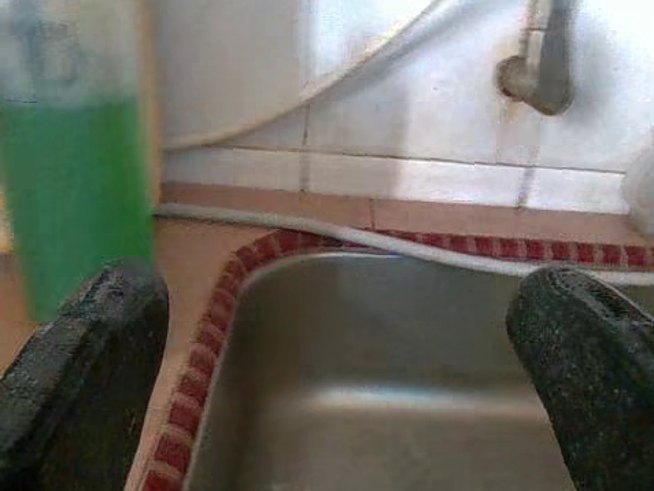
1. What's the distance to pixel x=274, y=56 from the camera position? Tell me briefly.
It's roughly 42.2 centimetres from the lens.
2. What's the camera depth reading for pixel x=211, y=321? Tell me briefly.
The camera is 31.0 centimetres from pixel x=211, y=321.
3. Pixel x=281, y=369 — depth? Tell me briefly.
40.7 centimetres from the camera.
